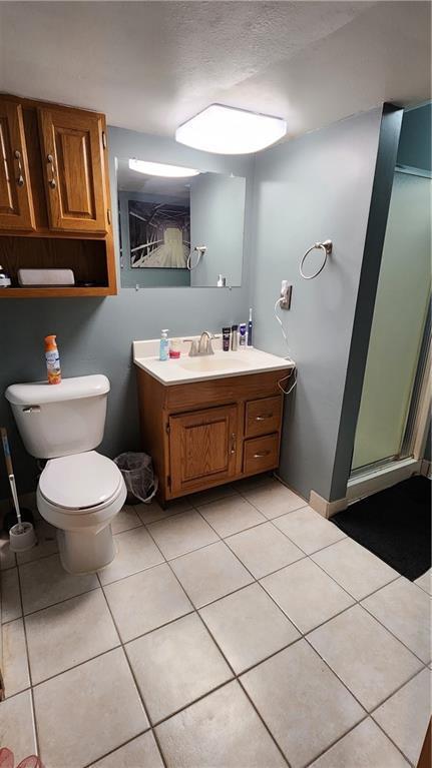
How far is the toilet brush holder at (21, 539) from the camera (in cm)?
181.9
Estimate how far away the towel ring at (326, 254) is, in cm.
187.3
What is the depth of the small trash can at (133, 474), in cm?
219.7
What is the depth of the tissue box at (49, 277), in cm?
175.8
